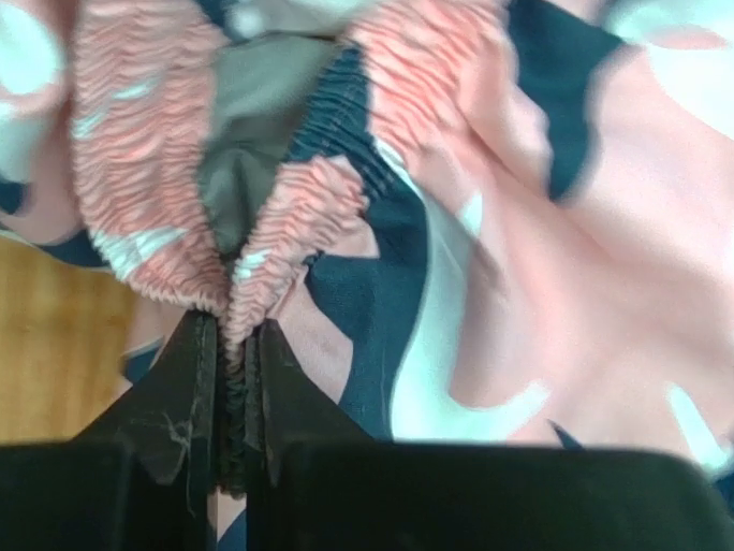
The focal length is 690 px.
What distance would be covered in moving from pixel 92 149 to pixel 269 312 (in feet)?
0.146

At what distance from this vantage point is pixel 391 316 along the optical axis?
14.7 centimetres

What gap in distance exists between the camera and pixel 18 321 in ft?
0.613

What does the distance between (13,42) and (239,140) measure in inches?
1.68

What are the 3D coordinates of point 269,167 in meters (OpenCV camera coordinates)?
(-0.018, -0.020, 0.129)

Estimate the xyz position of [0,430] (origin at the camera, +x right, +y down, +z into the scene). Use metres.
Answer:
(-0.109, 0.047, 0.192)

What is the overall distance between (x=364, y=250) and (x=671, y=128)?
65 mm

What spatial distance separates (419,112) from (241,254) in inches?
1.69

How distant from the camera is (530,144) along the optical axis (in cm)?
14.1

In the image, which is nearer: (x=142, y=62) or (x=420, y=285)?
(x=142, y=62)

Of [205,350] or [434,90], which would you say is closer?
[205,350]

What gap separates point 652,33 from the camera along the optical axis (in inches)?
5.73

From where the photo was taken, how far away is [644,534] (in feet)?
0.115

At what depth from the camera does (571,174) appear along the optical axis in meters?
0.143

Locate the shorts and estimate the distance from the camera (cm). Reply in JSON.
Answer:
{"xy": [562, 288], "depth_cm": 15.3}

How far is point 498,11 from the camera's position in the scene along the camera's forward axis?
13.6 centimetres

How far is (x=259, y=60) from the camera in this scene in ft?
0.390

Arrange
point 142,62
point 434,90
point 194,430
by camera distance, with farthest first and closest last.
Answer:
point 434,90 > point 142,62 > point 194,430
